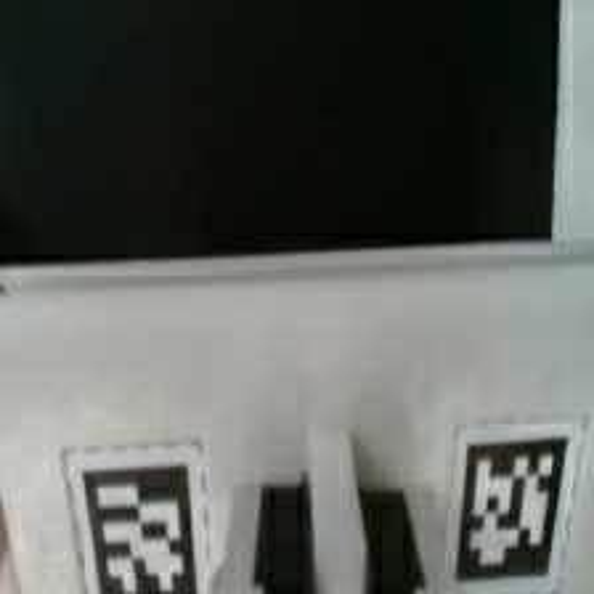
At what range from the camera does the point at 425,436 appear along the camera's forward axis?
0.367ft

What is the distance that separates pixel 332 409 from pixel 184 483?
41 mm

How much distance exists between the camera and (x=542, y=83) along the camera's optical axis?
4.76 inches

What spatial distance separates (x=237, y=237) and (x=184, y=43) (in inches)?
1.32

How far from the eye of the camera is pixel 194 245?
0.415 feet

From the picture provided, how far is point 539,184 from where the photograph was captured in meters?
0.127

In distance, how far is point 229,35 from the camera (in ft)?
0.377

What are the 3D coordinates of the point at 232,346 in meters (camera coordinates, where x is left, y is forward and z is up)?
(0.017, 0.104, -0.008)

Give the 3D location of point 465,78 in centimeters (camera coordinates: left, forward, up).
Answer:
(-4.7, 12.0, 3.4)

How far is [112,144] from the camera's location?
119 millimetres

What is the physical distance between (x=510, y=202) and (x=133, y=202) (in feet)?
0.369

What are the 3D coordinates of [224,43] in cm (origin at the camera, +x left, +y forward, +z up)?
(2.1, 11.5, 3.8)

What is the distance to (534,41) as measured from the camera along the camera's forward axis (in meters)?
0.119

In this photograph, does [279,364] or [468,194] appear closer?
[279,364]

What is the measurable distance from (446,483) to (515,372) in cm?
2.5

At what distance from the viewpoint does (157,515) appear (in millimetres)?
114

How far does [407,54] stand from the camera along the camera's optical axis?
0.387 feet

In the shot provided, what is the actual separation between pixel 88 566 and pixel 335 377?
0.075 meters
